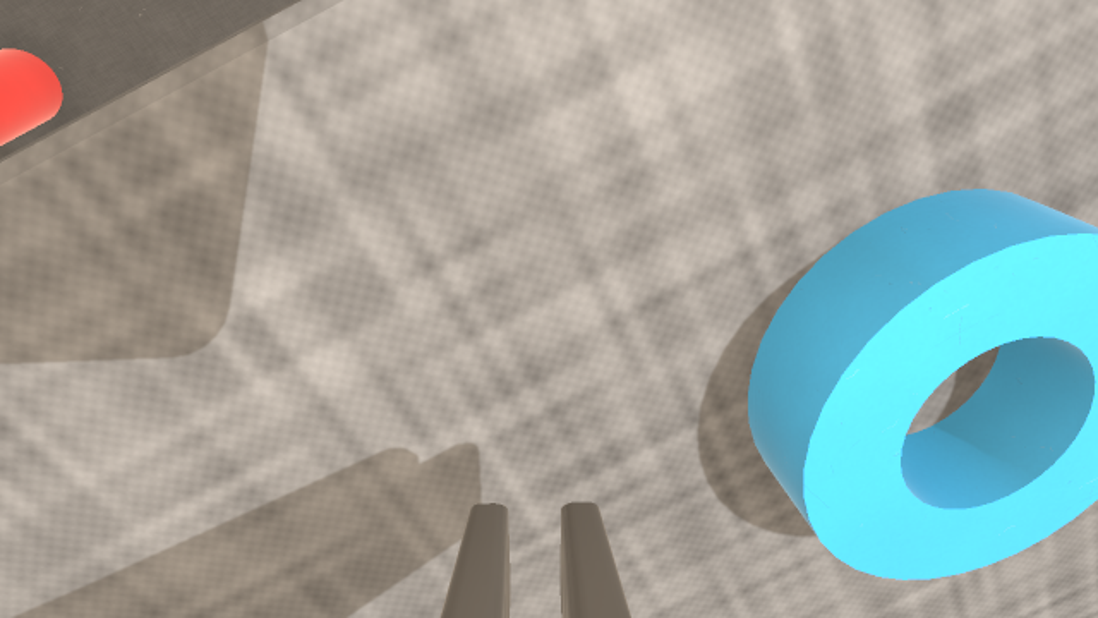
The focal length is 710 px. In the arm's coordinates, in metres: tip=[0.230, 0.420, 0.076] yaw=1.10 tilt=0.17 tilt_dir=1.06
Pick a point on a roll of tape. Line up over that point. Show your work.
Roll of tape: at (892, 352)
Going straight down, the gripper lands at: (509, 437)
Gap right in the image ≈ 0.051 m
Gap up in the image ≈ 0.021 m
Image right, in the arm's axes = (cos(yaw), sin(yaw)) = (cos(1.10), sin(1.10)) = (0.454, 0.891)
Image up, in the arm's axes = (-sin(yaw), cos(yaw)) = (-0.891, 0.454)
Move = gap right × image right + gap up × image up = 0.051 × (0.454, 0.891) + 0.021 × (-0.891, 0.454) = (0.004, 0.055) m
Goal = tip + move = (0.230, 0.420) + (0.004, 0.055) = (0.234, 0.475) m
Distance to move = √(0.004² + 0.055²) = 0.055 m
Lined up already (within 0.02 m)? 0.055 ≥ 0.02, so no
